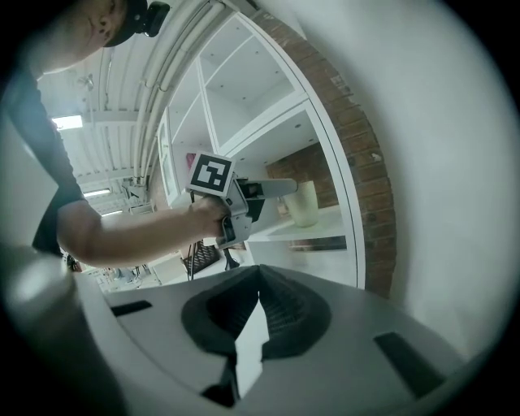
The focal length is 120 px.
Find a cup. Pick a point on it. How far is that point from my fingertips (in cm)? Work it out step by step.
Where the fingertips would meet: pixel (252, 263), depth ≈ 10.7 cm
Cup: pixel (302, 202), depth ≈ 25.9 cm
Ahead = object depth − fingertip depth = 25.9 − 10.7 = 15.2 cm
Right of the fingertips ≈ 10.0 cm
Down from the fingertips ≈ -5.9 cm
Distance = √(ahead² + right² + down²) = √(15.2² + 10.0² + (-5.9)²) = 19.1 cm
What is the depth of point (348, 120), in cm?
36.3
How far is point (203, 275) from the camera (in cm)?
66.9
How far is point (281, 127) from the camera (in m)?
0.24
